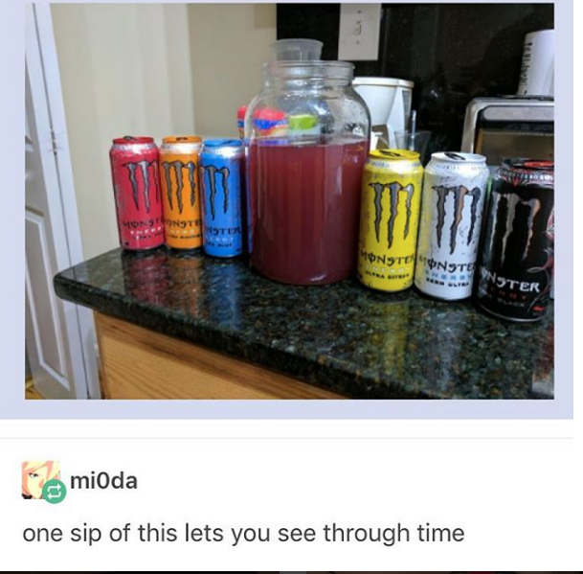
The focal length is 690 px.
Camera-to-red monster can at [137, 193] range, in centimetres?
88.4 cm
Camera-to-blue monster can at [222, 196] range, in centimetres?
87.1 cm
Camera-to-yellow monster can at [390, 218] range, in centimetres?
76.0 cm
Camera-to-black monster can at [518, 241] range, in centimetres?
70.8 cm
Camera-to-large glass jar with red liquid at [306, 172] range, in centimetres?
77.7 cm
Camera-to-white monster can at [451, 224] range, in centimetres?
74.1 cm
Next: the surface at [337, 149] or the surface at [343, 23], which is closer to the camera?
the surface at [337, 149]
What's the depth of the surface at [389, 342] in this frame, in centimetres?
72.1 cm
